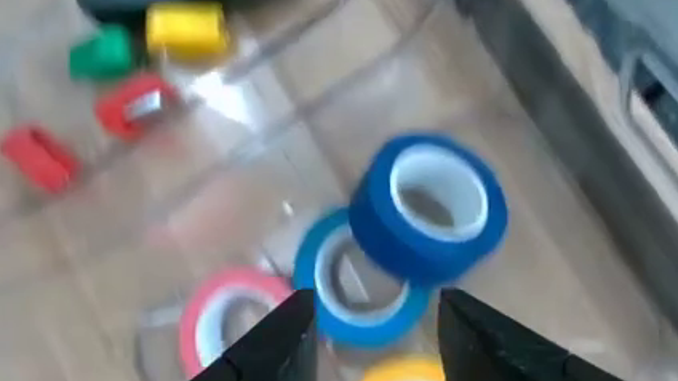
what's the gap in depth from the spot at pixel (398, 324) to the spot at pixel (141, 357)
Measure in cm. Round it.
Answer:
Just about 5 cm.
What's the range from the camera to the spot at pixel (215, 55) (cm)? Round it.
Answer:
Maybe 28 cm.
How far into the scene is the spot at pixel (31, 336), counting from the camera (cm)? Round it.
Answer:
Maybe 28 cm.
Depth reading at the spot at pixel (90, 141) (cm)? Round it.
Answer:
29 cm or so.
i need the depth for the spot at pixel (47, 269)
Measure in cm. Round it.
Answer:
That's 28 cm.
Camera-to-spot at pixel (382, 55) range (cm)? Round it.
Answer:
I'd estimate 27 cm.
